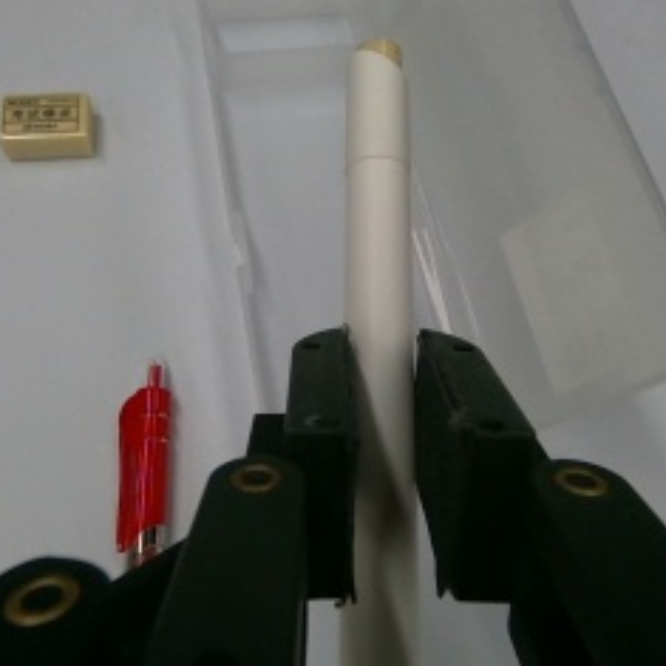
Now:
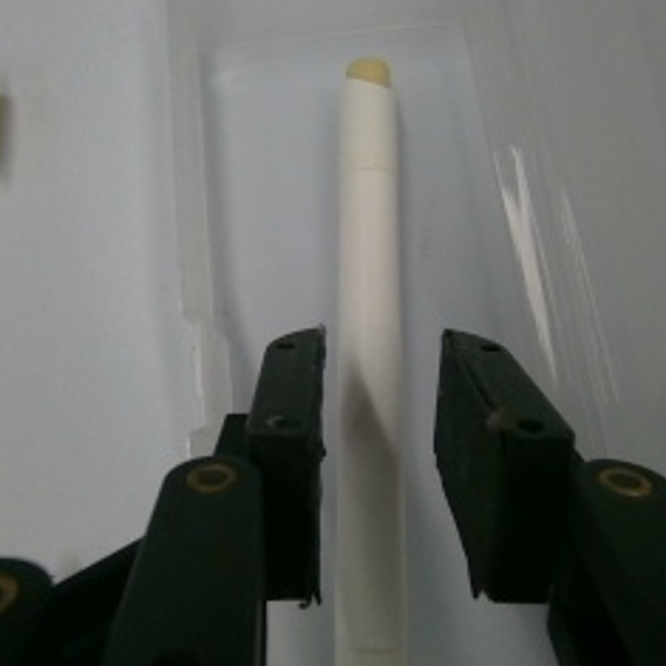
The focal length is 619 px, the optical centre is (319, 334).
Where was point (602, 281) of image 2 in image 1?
[448, 211]
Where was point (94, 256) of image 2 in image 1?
[161, 200]
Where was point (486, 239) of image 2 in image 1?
hidden
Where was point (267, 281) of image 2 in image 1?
[264, 213]
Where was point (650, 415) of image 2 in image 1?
[477, 275]
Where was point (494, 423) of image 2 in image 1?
on the gripper
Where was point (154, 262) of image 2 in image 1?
[197, 203]
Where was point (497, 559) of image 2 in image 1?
on the gripper
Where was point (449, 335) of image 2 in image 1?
on the gripper
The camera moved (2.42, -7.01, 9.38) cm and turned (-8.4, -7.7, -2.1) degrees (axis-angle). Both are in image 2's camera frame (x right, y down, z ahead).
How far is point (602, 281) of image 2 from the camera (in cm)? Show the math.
Same point in image 1: (448, 211)
Lens distortion: small
Corrected for the turn = (448, 211) rotated by (8.4, 7.7, 2.1) degrees = (552, 113)
Disparity in y = 113 - 281 = -168 px
Pixels from centre = 113 - 334 = -221 px
Depth = (focal length * move down - pixels from centre * move ahead) / disparity = (619 * (-7.01) - (-221) * 9.38) / (-168) = (-4339.19 - (-2072.98)) / (-168) = -2266.21 / (-168) = 13.5 cm
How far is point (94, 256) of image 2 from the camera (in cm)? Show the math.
Same point in image 1: (161, 200)
Lens distortion: small
Corrected for the turn = (161, 200) rotated by (8.4, 7.7, 2.1) degrees = (249, 101)
Disparity in x = 249 - 94 = 155 px
Pixels from centre = 249 - 319 = -70 px
Depth = (focal length * move right - pixels from centre * move ahead) / disparity = (619 * 2.42 - (-70) * 9.38) / 155 = (1497.98 - (-656.6)) / 155 = 2154.58 / 155 = 13.9 cm
